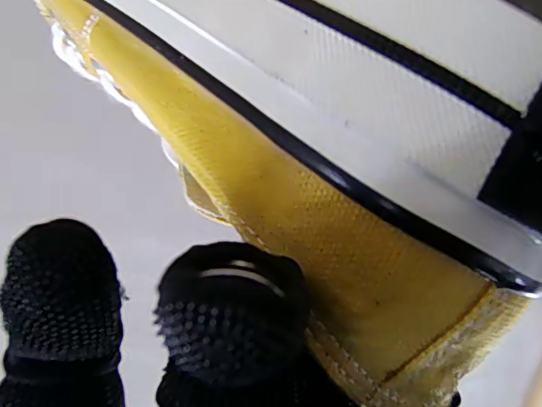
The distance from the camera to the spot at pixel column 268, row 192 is 9.5cm.
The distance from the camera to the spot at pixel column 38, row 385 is 9.9cm.
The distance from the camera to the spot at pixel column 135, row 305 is 46.3cm.
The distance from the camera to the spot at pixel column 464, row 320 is 8.5cm.
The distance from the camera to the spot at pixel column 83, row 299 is 9.3cm.
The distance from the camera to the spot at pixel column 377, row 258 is 8.8cm.
